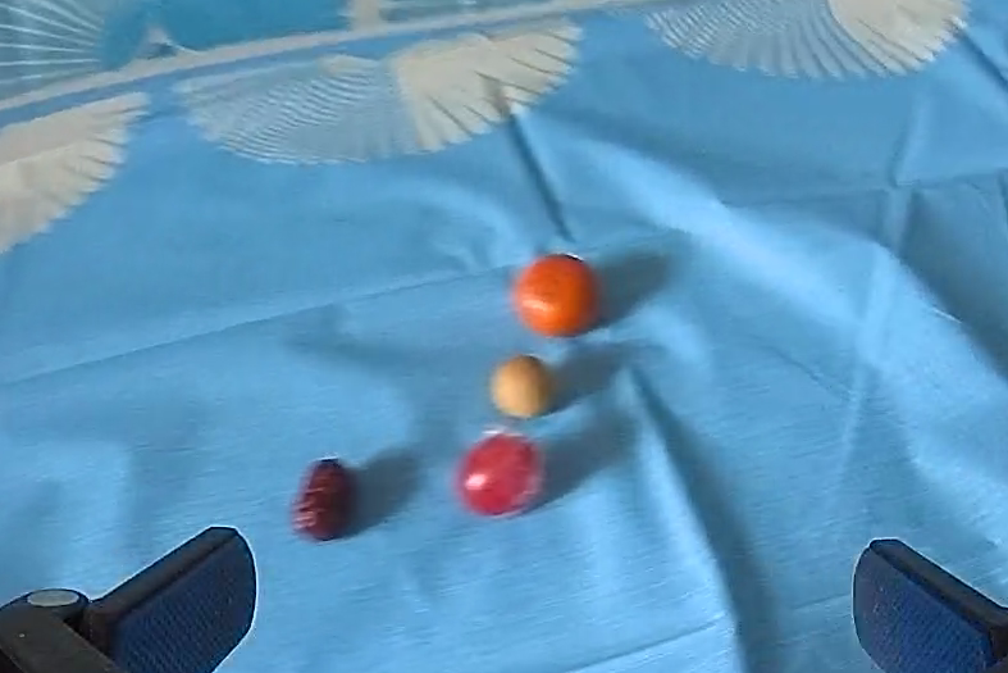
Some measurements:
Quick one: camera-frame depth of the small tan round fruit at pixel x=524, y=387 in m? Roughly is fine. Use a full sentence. The distance from the camera to the small tan round fruit at pixel x=524, y=387 comes out to 0.38 meters.
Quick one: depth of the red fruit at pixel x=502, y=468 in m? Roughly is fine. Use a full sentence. The distance from the camera to the red fruit at pixel x=502, y=468 comes out to 0.35 meters.
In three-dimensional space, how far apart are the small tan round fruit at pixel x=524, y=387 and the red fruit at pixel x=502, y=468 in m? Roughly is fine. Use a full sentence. In the real scene, the small tan round fruit at pixel x=524, y=387 and the red fruit at pixel x=502, y=468 are separated by 0.04 meters, point to point.
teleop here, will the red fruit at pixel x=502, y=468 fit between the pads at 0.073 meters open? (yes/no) yes
